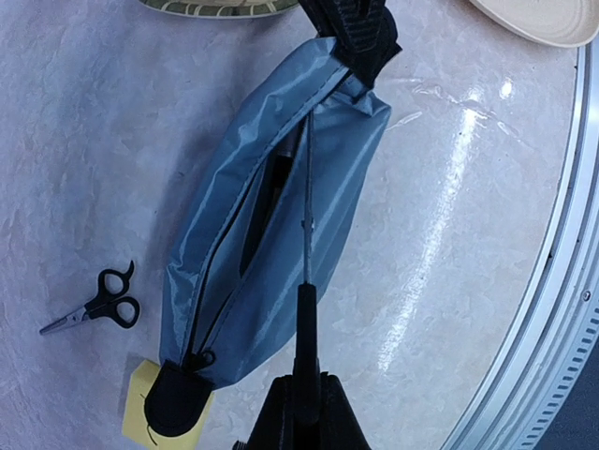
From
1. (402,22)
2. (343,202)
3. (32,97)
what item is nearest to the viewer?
(343,202)

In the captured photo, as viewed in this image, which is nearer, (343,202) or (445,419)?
(343,202)

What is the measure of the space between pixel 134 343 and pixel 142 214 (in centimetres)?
11.8

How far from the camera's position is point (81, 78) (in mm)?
236

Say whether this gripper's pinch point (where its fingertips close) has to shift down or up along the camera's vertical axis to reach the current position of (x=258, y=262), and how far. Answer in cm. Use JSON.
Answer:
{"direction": "up", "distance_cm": 3.3}

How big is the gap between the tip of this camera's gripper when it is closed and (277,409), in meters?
0.023

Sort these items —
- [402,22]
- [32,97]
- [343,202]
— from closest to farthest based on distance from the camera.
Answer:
1. [343,202]
2. [402,22]
3. [32,97]

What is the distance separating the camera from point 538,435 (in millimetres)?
248

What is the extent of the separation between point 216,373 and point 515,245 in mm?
240

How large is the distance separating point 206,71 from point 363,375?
0.273 metres

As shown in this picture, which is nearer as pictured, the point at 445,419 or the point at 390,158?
the point at 390,158

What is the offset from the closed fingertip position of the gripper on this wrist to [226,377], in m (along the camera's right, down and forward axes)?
(-0.038, 0.023, 0.053)

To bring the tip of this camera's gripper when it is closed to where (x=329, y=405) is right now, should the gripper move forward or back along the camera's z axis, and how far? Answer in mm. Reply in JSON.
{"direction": "back", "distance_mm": 20}

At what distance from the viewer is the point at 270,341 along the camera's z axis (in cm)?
15.5

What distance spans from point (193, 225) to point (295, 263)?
0.051 metres

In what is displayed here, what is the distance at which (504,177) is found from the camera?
0.745 feet

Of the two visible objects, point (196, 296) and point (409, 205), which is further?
point (409, 205)

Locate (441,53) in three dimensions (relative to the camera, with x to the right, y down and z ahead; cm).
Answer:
(11.0, -13.4, 21.9)

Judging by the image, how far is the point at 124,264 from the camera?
0.825 feet

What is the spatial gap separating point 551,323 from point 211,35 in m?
0.389

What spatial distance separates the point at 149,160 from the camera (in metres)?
0.240

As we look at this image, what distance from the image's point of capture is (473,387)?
0.248 meters

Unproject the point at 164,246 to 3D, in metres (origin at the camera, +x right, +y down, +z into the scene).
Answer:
(-0.108, 0.016, 0.247)

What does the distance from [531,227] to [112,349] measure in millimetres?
388

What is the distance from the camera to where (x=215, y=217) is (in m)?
0.148

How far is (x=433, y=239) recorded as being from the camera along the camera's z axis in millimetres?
236

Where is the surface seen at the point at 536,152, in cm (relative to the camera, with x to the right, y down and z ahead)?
(19.7, -6.1, 22.3)
